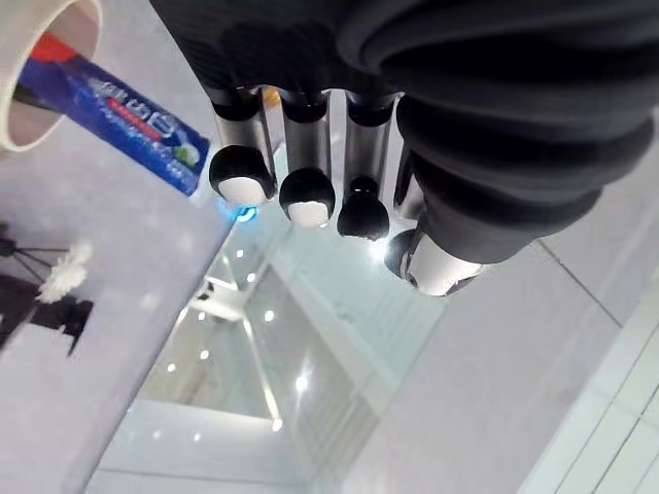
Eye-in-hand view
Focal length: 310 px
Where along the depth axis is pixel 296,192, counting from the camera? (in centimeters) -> Roughly 12.2 cm.
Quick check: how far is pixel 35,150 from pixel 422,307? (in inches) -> Somewhere around 31.8 in.
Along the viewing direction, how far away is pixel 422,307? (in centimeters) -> Around 83.1 cm.
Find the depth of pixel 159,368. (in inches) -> Roughly 22.2 in from the viewpoint.
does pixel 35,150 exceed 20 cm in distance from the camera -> yep
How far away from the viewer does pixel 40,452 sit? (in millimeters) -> That's 505 mm.
